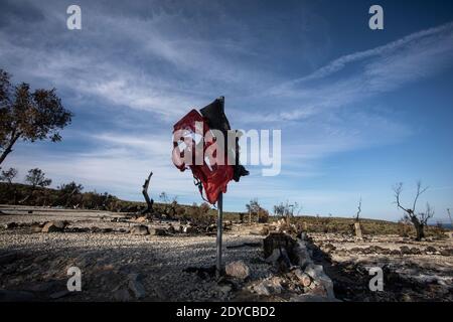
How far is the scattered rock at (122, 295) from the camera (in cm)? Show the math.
Endpoints: (113, 296), (131, 296)
Actual size ≈ 32.1 cm
Size in the image = 131 - 113 = 18 px
Focal length ≈ 300 px
Distance from the camera = focal length × actual size / size in the image = 300 × 32.1 / 18 = 535.0 cm
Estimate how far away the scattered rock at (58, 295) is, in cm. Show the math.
Endpoints: (50, 297), (70, 292)
Actual size ≈ 38.2 cm
Size in the image = √((70 - 50)² + (297 - 292)²) = 21 px
Distance from the camera = focal length × actual size / size in the image = 300 × 38.2 / 21 = 545.7 cm
